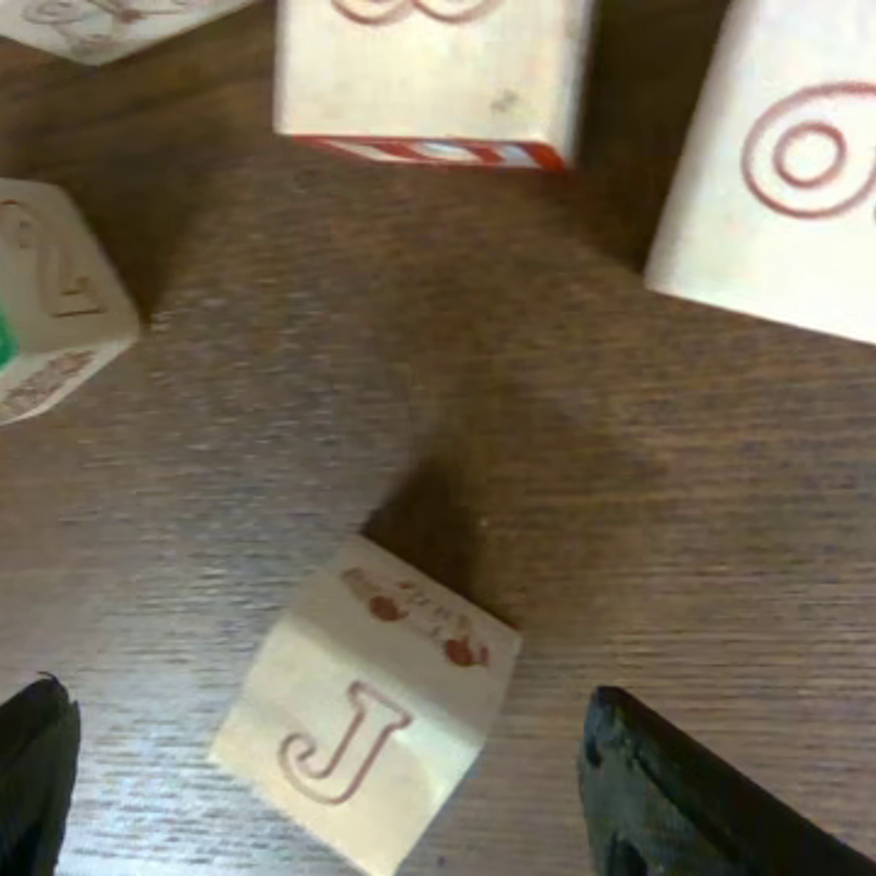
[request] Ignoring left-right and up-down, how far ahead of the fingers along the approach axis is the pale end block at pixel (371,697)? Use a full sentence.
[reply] The forward offset of the pale end block at pixel (371,697) from the gripper's fingertips along the approach axis is 0.006 meters.
